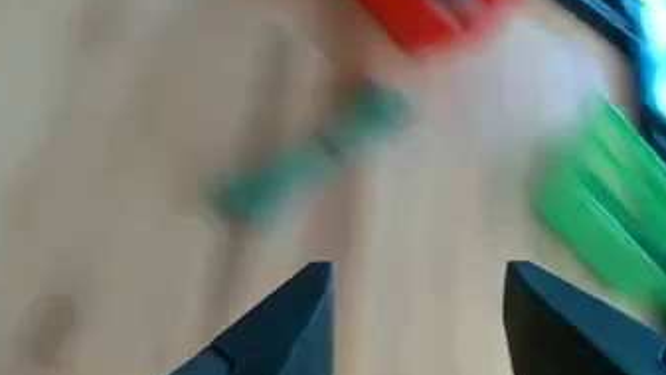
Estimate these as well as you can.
<question>The spot at [186, 97] is how far from the camera?</question>
<answer>The camera depth at the spot at [186, 97] is 36.8 cm.</answer>
<question>How far from the camera would you say the spot at [147, 235] is?</question>
<answer>The distance from the camera to the spot at [147, 235] is 32.7 cm.</answer>
<question>For this image, determine the depth of the spot at [129, 87].</question>
<answer>The distance between the lens and the spot at [129, 87] is 34.9 cm.</answer>
<question>How much distance separates the camera from the spot at [663, 184]?</question>
<answer>The image puts the spot at [663, 184] at a depth of 54.7 cm.</answer>
<question>From this vantage point, how far off is the spot at [398, 10]?</question>
<answer>From the viewpoint of this photo, the spot at [398, 10] is 45.9 cm away.</answer>
<question>How far is it from the spot at [580, 220] over to the spot at [663, 184]?</question>
<answer>The spot at [580, 220] and the spot at [663, 184] are 11.7 cm apart.</answer>
